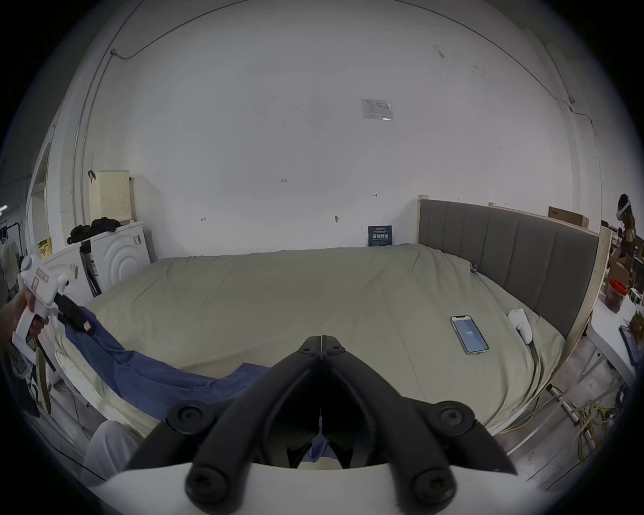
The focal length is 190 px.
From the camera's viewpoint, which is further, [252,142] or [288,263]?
[252,142]

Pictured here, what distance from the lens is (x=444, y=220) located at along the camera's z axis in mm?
896

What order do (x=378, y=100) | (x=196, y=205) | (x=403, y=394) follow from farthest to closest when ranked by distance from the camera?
1. (x=196, y=205)
2. (x=378, y=100)
3. (x=403, y=394)

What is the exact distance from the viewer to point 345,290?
0.667 metres

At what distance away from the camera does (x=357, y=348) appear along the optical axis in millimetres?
407

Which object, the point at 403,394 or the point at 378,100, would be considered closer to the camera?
the point at 403,394

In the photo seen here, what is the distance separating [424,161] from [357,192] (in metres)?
0.579

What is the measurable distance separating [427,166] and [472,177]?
0.475 m

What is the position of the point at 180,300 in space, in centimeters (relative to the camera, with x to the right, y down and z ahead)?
(-55.6, 17.0, 60.4)

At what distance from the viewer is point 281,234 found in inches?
51.43

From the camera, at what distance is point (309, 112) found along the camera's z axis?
1048mm

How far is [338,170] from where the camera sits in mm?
1185

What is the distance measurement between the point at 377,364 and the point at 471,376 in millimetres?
218

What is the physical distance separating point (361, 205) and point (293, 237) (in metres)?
0.522

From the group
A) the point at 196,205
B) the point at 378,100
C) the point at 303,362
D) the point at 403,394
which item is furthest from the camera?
the point at 196,205

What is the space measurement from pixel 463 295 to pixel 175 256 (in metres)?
1.928

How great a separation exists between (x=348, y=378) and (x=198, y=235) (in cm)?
157.9

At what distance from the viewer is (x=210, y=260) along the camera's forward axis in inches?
43.31

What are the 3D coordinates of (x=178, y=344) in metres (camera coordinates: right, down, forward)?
(-0.394, 0.239, 0.391)

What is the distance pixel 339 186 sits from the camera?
3.997 feet

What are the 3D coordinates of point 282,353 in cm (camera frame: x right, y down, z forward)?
(-9.1, 22.2, 39.9)

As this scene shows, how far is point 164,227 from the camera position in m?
1.247

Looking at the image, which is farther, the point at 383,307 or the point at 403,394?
the point at 383,307
